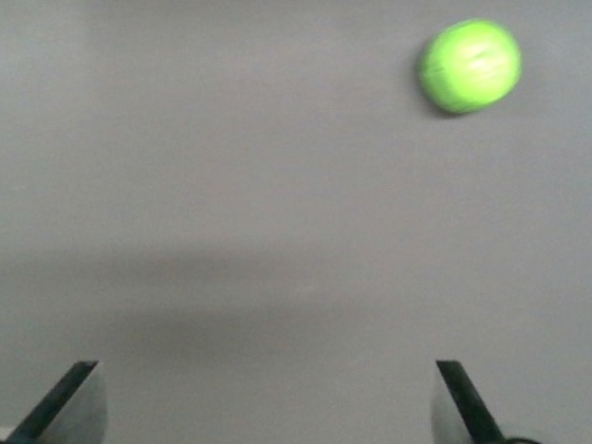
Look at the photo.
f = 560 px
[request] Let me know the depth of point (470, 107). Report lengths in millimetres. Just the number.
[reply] 451
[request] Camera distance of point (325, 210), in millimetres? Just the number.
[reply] 518
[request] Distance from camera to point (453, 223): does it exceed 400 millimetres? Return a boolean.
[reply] True
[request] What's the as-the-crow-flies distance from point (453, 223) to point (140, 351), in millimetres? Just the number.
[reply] 324
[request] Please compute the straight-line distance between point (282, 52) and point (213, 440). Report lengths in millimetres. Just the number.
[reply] 383
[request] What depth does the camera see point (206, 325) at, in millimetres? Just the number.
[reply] 543
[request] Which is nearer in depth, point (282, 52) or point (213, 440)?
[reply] point (282, 52)
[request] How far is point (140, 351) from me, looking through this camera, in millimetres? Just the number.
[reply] 549
